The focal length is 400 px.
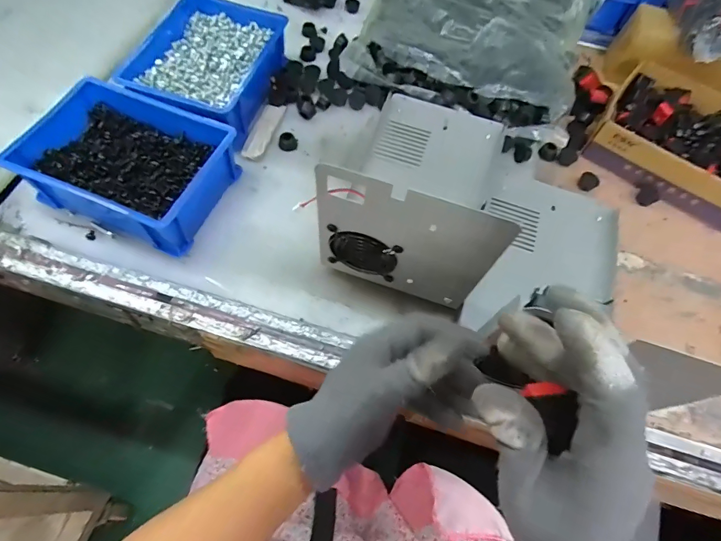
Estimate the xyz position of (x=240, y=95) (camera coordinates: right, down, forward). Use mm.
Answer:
(-142, -204, 483)

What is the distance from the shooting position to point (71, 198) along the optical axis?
451 millimetres

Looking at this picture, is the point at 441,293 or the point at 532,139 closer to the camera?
the point at 441,293

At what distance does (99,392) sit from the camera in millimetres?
1133

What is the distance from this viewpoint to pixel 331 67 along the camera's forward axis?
0.589 m

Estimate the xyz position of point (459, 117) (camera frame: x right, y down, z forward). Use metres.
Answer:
(0.129, -0.198, 0.540)

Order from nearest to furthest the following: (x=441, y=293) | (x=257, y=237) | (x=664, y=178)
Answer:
(x=441, y=293) → (x=257, y=237) → (x=664, y=178)

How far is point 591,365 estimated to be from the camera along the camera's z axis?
0.546ft

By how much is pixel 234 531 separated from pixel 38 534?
0.920m

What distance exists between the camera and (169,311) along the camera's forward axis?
0.404 m

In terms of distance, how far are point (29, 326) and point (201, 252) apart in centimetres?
91.3

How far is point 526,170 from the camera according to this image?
0.528 metres

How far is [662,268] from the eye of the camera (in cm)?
48.2

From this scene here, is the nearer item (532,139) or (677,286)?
(677,286)

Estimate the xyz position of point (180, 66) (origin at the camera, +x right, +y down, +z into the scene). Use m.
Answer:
(-0.230, -0.257, 0.524)

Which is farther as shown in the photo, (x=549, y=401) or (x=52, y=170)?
(x=52, y=170)

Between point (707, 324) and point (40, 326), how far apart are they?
53.91 inches

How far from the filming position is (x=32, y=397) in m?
1.117

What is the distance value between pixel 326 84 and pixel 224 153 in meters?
0.217

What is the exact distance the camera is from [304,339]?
406mm

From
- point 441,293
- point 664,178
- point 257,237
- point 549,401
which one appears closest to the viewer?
point 549,401

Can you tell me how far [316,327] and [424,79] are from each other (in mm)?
384

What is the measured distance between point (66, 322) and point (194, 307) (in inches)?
35.79
